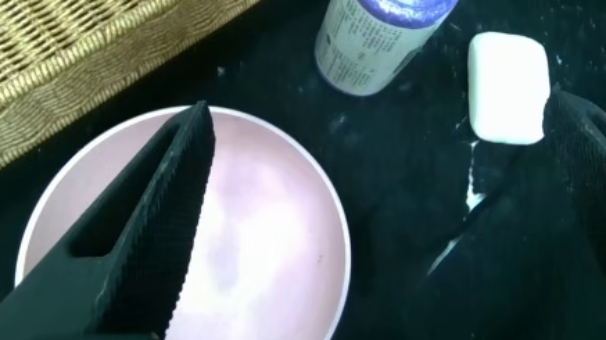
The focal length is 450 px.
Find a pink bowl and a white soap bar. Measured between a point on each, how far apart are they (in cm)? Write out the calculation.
Pink bowl: pixel (260, 307), depth ≈ 26.8 cm
White soap bar: pixel (509, 85), depth ≈ 33.7 cm
Offset across the image ≈ 22.4 cm
Depth offset = 33.7 - 26.8 = 6.9 cm
Total distance = √(offset across the image² + depth offset²) = √(22.4² + 6.9²) = 23.4 cm
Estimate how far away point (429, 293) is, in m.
0.299
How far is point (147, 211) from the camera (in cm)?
8.1
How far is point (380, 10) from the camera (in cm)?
22.7
